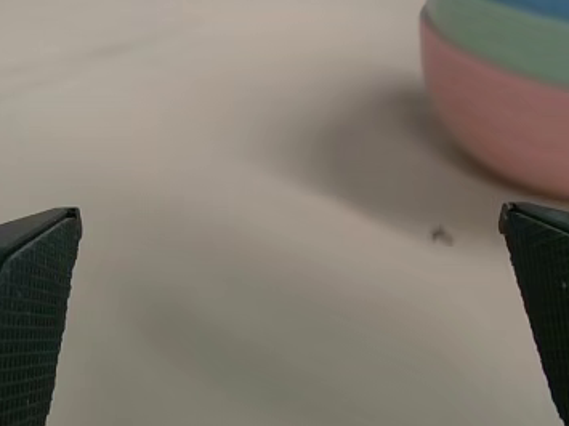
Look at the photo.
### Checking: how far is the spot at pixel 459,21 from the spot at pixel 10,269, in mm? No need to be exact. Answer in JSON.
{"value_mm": 202}

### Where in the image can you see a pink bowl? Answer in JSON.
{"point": [563, 132]}

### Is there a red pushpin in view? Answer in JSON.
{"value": false}

